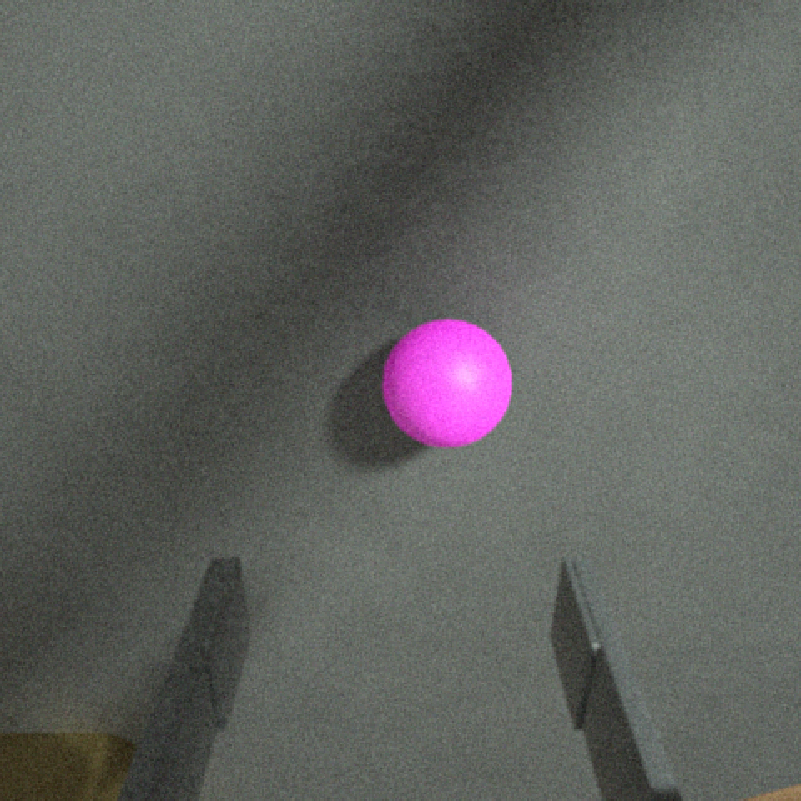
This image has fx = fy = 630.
Along the gripper frame's vertical axis, how far is the ball @ (446, 382) from where the gripper points? Answer in a sentence. Answer: Measured in the wrist cam image, the ball @ (446, 382)'s vertical distance from the end effector's aim line is 7 millimeters up.
Along the gripper frame's vertical axis, how far is the point at (321, 309) from where the gripper points? Answer in a sentence. Answer: Measured in the wrist cam image, the point at (321, 309)'s vertical distance from the end effector's aim line is 16 millimeters up.
Along the gripper frame's vertical axis, how far is the point at (7, 758) from where the gripper points? Answer in a sentence. Answer: Measured in the wrist cam image, the point at (7, 758)'s vertical distance from the end effector's aim line is 228 millimeters down.
what's the forward distance to the ball @ (446, 382) from the fingertips along the approach axis
Answer in a sentence. Answer: Depth-wise, along the approach, the ball @ (446, 382) lies in front of the fingers by 80 millimeters.
How far must the end effector move forward until its tips are level with the point at (7, 758)? Answer in a sentence. Answer: Counting only the direction the gripper points, the point at (7, 758) is ahead of the jaw tips by 113 millimeters.
left or right to line up w/ the ball @ (446, 382)? Answer in a sentence. Answer: To reach the ball @ (446, 382), the hand has to go right.
how far in front of the tool tip is the point at (321, 309), along the approach
Answer in a sentence. Answer: Only counting the approach direction, the point at (321, 309) is forward of the fingertip plane by 121 millimeters.
How far must I translate sideways so my jaws align with the point at (321, 309)? Answer in a sentence. Answer: Measured sideways from the fingers, the position of the point at (321, 309) is 28 millimeters left.
